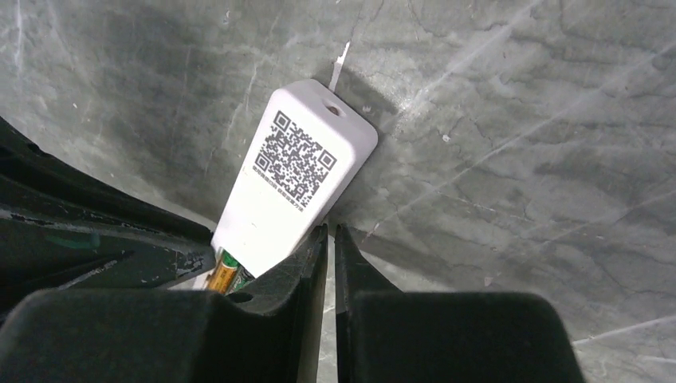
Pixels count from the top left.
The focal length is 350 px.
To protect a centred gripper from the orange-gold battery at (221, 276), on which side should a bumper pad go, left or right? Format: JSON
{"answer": "left"}
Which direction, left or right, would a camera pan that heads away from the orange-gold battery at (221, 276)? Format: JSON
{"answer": "right"}
